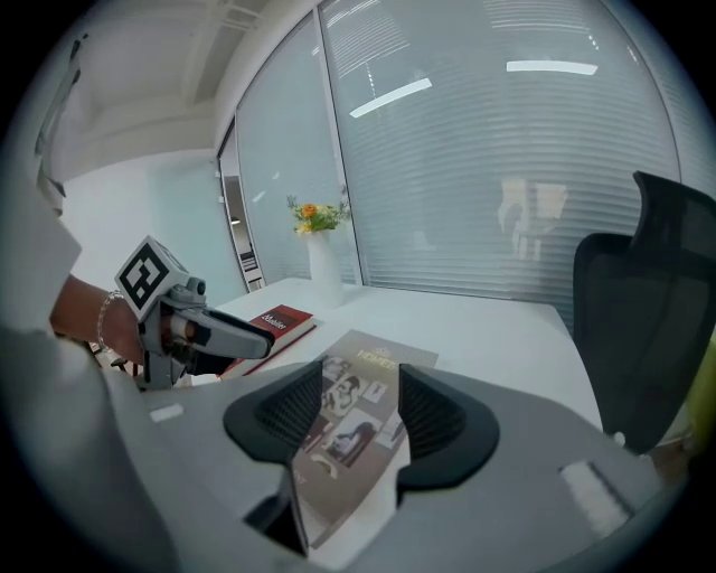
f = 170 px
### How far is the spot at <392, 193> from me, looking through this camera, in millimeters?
488 mm.

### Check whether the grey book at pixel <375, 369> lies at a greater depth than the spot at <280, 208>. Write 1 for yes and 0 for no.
0

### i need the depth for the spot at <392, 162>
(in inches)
17.7 in.

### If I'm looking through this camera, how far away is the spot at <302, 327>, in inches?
14.9 in.

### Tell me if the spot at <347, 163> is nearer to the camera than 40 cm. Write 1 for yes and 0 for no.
0

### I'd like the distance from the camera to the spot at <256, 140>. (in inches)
32.4 in.

